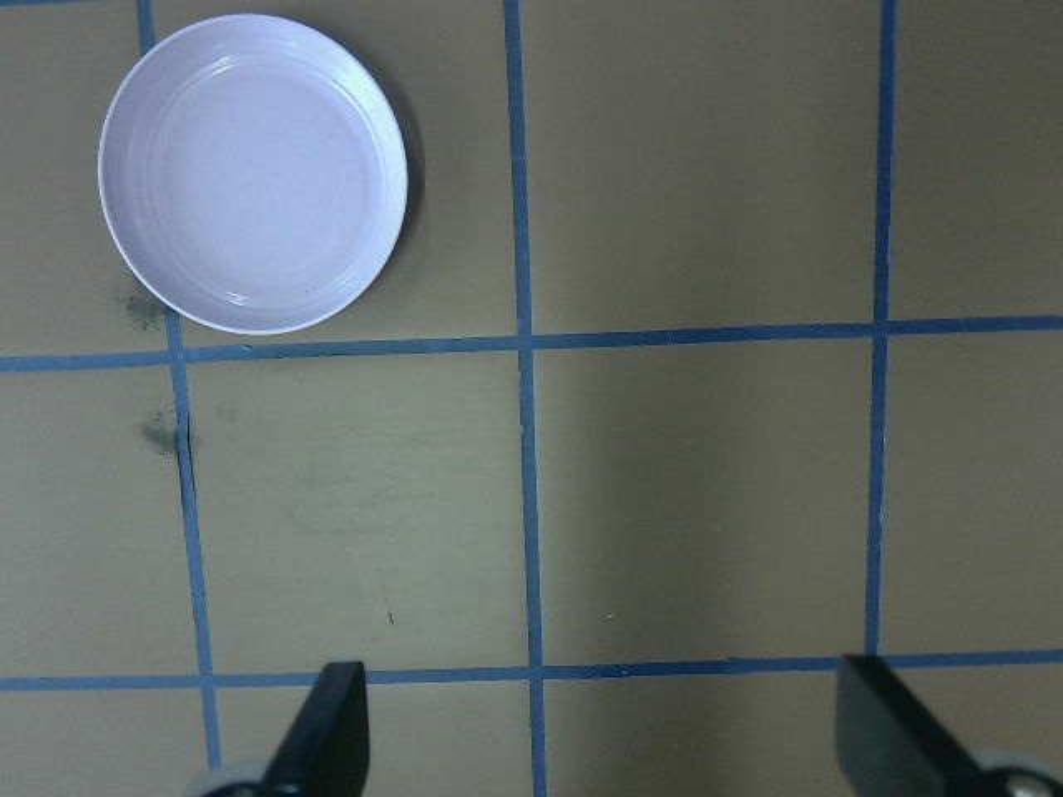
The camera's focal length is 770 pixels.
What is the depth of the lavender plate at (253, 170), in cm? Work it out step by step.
Physical size ≈ 20.0 cm
Opposite edges: (98, 174), (407, 174)
Apparent size = 407 - 98 = 309 px
Distance = focal length * physical size / apparent size = 770 * 20.0 / 309 = 49.8 cm
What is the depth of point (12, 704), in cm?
56.6
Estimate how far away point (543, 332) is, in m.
0.524
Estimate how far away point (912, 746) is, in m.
0.115
